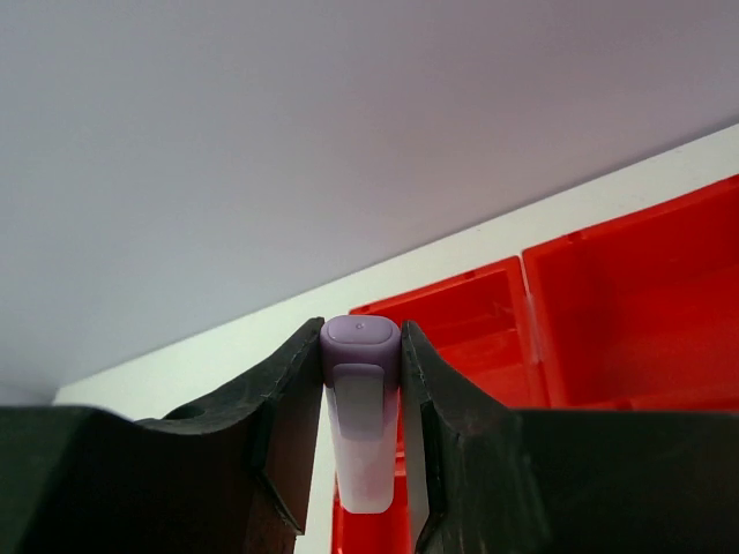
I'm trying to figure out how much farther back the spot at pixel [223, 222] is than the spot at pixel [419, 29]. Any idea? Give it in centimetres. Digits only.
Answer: 15.3
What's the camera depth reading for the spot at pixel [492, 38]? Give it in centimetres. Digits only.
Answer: 30.2
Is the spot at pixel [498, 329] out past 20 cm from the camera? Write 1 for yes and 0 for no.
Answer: 1
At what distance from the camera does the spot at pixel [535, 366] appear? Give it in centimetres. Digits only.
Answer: 25.4
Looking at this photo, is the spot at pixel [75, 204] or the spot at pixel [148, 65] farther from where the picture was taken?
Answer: spot at pixel [75, 204]
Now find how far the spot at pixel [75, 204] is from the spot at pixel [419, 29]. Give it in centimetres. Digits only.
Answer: 36.4
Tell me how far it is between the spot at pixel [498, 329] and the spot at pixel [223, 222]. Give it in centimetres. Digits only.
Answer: 28.4
